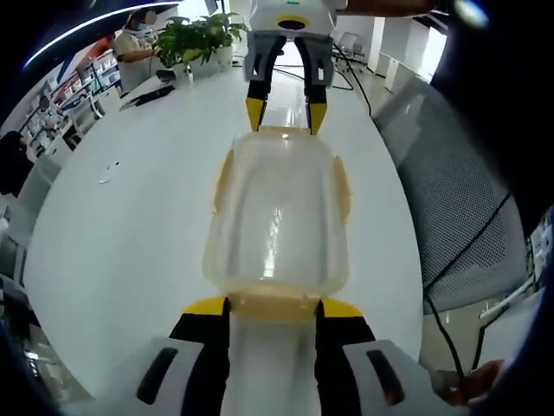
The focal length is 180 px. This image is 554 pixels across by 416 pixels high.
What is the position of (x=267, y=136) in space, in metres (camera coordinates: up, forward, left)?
(0.092, 0.202, 0.009)

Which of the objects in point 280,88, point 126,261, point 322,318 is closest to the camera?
point 322,318

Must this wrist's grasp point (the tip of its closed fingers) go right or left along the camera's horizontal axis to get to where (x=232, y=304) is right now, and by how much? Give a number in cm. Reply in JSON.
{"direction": "left", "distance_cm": 2.5}

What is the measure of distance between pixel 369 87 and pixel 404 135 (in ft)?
11.05

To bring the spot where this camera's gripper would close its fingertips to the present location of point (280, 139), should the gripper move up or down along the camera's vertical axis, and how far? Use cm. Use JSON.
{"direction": "up", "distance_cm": 14.0}

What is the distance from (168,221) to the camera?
22.4 cm

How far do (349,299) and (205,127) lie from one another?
388mm

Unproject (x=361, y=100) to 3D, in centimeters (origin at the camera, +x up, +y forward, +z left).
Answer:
(33.8, 42.0, -25.7)

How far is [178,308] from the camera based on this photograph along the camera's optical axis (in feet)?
0.55

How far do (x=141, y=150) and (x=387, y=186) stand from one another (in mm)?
493

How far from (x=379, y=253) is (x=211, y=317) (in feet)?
0.67

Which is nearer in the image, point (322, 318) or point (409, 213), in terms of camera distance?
point (322, 318)

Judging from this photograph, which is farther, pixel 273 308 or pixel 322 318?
pixel 273 308

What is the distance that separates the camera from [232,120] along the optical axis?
13.48 inches

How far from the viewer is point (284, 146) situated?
0.674 ft

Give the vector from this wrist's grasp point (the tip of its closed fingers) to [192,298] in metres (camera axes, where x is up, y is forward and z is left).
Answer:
(-0.043, 0.051, 0.089)

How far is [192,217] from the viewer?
0.743 ft

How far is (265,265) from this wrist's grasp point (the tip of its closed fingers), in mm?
55

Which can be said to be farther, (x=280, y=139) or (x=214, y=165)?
(x=214, y=165)

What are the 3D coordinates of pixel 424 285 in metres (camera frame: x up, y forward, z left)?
(-0.098, 0.176, -0.208)

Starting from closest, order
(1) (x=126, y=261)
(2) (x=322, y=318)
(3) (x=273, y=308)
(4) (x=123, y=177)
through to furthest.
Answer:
1. (2) (x=322, y=318)
2. (3) (x=273, y=308)
3. (1) (x=126, y=261)
4. (4) (x=123, y=177)

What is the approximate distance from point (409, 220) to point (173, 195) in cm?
35.9

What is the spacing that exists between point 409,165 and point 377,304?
26.6cm

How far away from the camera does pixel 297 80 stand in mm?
479

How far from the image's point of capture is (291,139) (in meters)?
0.20

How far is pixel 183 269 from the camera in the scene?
192 millimetres

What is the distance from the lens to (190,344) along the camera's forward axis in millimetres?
55
